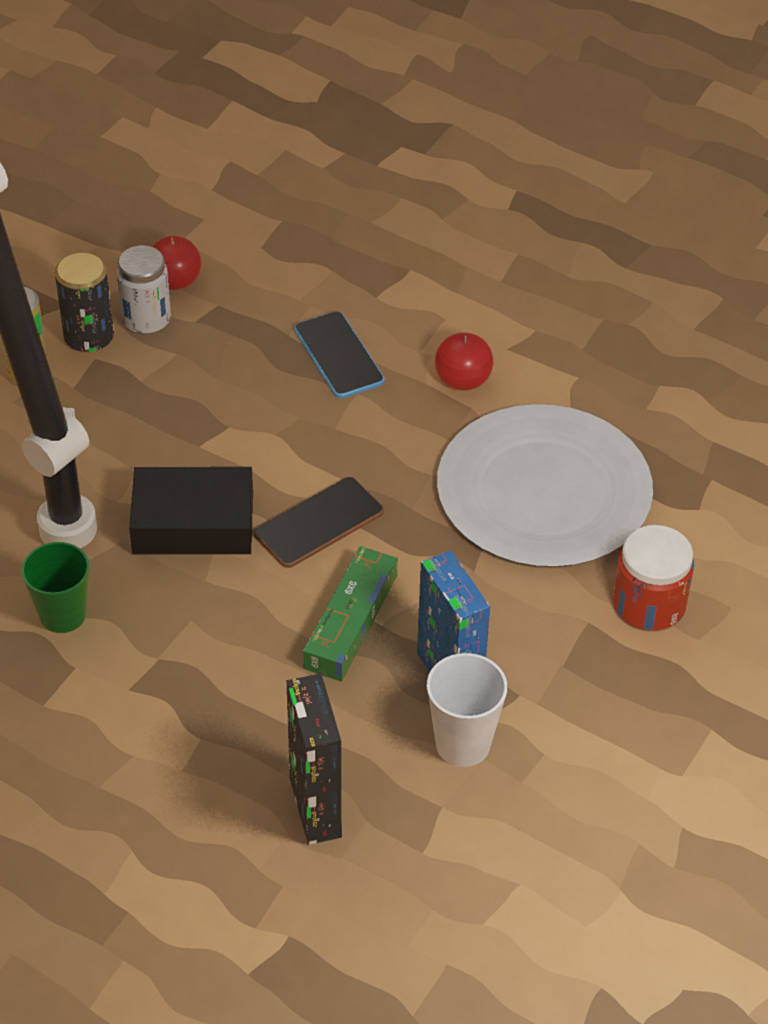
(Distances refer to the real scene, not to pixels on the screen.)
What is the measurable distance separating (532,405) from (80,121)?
2.786 feet

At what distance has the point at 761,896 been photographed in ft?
7.646

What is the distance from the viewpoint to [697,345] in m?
2.873

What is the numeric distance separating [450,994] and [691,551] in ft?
1.954

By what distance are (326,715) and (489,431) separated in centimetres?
62.1

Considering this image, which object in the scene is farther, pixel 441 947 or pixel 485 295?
pixel 485 295

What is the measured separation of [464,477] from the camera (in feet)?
8.865

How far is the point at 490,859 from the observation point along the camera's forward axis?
7.730 feet

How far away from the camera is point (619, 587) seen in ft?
8.335

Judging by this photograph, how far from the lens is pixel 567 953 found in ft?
7.489

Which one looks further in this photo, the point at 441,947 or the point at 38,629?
the point at 38,629

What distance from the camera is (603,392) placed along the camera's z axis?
9.236 ft

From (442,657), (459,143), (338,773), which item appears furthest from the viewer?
(459,143)

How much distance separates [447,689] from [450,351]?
1.737 feet

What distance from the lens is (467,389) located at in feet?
9.161

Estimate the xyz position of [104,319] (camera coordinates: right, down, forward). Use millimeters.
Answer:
(-361, -248, 2817)

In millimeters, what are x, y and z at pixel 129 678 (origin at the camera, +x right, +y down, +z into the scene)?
(-292, 191, 2507)
